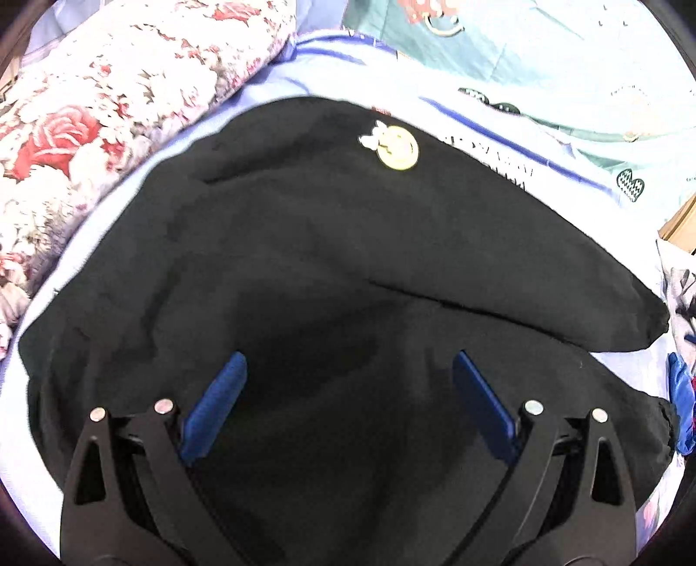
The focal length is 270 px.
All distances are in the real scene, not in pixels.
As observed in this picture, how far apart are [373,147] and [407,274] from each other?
5.05 inches

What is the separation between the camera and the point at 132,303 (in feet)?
0.365

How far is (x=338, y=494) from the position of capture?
0.300ft

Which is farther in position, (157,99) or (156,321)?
(157,99)

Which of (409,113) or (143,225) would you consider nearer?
(143,225)

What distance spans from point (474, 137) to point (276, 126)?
26.2cm

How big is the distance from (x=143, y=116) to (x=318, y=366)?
0.247m

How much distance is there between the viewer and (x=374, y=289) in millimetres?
156

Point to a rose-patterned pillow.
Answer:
[108,108]

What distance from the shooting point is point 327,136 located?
211 mm

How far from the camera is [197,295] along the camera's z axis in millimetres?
127

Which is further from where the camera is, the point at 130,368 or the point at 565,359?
the point at 565,359

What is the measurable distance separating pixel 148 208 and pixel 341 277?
0.141m

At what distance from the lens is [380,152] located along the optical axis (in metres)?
0.220

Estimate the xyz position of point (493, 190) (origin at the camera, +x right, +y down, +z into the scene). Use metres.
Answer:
(0.149, -0.088, 0.234)

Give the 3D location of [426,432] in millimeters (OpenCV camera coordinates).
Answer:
(40, 79, 115)

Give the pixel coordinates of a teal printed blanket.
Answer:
[543,57]

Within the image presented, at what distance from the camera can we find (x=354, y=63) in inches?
13.25

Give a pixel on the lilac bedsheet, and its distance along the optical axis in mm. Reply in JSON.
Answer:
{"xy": [505, 131], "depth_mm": 351}

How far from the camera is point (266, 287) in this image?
141 millimetres
